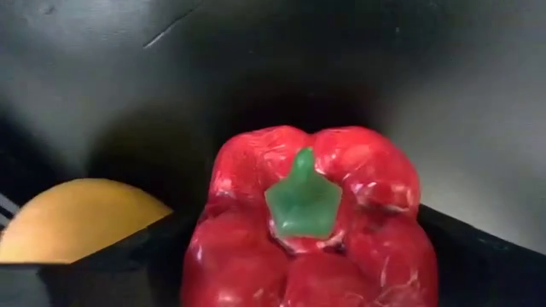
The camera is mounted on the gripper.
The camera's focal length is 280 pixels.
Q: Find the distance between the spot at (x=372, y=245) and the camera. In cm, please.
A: 7 centimeters
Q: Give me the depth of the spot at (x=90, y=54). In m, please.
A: 0.10 meters
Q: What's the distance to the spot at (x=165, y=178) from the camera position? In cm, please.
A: 13 centimeters
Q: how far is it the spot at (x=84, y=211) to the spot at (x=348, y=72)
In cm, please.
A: 11 centimeters
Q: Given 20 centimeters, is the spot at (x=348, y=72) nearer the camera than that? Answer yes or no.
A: Yes
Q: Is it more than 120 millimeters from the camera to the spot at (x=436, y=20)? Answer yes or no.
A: No
